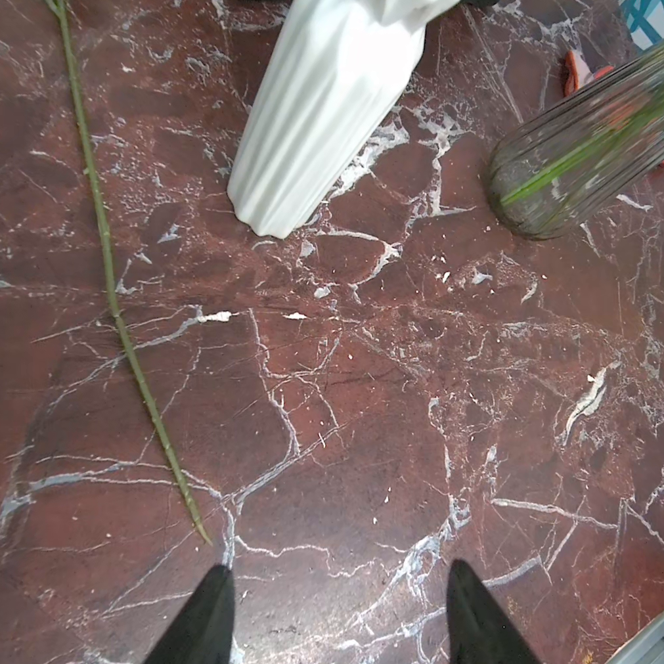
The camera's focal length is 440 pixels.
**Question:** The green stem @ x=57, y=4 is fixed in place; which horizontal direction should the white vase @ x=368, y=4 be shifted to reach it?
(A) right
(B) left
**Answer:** B

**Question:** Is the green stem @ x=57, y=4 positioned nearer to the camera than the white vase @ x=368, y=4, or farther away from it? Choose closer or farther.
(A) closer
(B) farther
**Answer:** B

